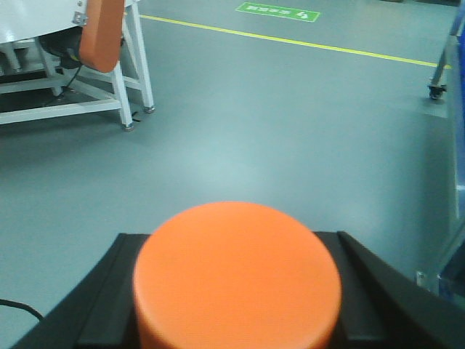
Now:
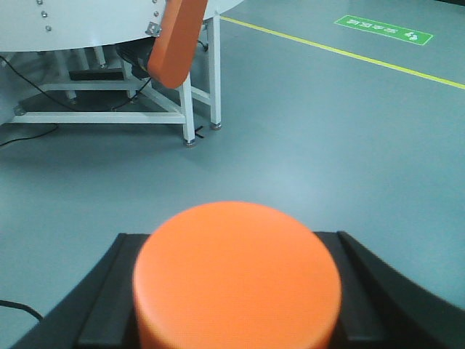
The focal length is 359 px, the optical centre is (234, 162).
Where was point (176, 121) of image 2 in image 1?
[112, 106]
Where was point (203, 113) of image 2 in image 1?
[135, 100]
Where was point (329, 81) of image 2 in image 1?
[242, 59]
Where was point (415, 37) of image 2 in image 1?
[305, 16]
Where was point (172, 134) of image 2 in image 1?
[109, 122]
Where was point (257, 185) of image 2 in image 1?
[199, 151]
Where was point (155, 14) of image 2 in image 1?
[79, 4]
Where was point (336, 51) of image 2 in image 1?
[243, 33]
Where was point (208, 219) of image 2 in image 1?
moved
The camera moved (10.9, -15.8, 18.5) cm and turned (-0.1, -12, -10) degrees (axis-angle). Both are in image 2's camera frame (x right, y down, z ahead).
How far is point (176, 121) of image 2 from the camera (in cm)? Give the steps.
Match in image 1: (112, 106)
Lens distortion: small
With the camera's turn undone = (112, 106) rotated by (0.1, 12, 10) degrees = (202, 95)
Parallax in x = 202 - 176 = 26 px
Pixels from centre = 202 - 234 = -32 px
Depth = (focal length * move right - pixels from centre * move ahead) / parallax = (359 * 10.9 - (-32) * 18.5) / 26 = (3913.1 - (-592)) / 26 = 4505.1 / 26 = 173.3 cm
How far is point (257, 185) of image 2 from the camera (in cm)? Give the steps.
Match in image 1: (199, 151)
Lens distortion: small
With the camera's turn undone = (199, 151) rotated by (0.1, 12, 10) degrees = (277, 151)
Parallax in y = 151 - 185 = -34 px
Pixels from centre = 151 - 162 = -11 px
Depth = (focal length * move down - pixels from centre * move ahead) / parallax = (359 * (-15.8) - (-11) * 18.5) / (-34) = (-5672.2 - (-203.5)) / (-34) = -5468.7 / (-34) = 160.8 cm
